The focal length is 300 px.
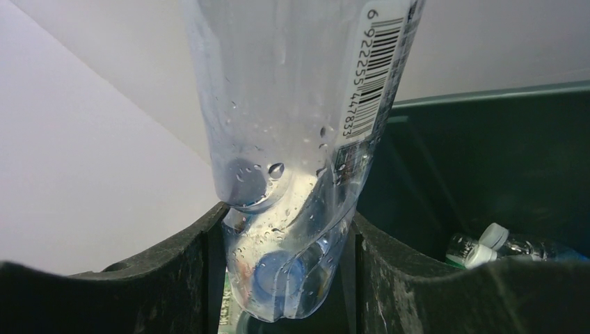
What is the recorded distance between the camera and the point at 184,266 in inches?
3.21

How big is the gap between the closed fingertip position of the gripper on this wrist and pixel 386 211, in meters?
0.23

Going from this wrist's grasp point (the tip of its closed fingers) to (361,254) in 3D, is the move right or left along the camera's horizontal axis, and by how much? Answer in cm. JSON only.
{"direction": "right", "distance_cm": 2.7}

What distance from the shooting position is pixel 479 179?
0.32 meters

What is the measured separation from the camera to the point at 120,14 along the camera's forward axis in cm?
52.7

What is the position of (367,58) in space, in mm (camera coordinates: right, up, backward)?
(16, 25, -68)

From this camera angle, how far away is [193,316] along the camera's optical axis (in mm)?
88

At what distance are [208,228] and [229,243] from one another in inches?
0.42

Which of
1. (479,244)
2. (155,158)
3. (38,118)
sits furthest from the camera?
(155,158)

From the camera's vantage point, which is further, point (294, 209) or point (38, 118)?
point (38, 118)

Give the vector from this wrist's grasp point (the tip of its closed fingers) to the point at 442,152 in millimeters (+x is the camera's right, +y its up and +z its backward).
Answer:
(161, 37, -171)

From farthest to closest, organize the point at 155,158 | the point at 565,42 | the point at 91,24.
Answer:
the point at 155,158 → the point at 91,24 → the point at 565,42

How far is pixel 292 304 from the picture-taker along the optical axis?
0.395 ft

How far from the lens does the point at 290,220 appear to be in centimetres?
9.6

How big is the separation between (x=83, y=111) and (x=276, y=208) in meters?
0.89

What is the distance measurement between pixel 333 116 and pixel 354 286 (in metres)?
0.06

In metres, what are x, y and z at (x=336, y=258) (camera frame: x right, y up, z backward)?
(0.016, -0.036, -0.121)

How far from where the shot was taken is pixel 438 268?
6.8 centimetres

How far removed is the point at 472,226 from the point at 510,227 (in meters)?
0.05

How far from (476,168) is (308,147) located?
0.962ft

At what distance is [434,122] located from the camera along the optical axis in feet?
0.96

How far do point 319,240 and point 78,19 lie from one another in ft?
2.50

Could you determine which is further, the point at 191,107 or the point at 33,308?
the point at 191,107

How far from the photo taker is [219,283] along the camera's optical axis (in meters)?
0.12

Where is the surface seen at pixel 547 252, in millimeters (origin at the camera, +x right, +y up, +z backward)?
(265, -89, -316)

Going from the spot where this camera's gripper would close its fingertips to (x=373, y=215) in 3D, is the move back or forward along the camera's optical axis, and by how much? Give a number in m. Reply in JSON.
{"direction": "forward", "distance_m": 0.181}

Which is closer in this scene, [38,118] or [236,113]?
[236,113]
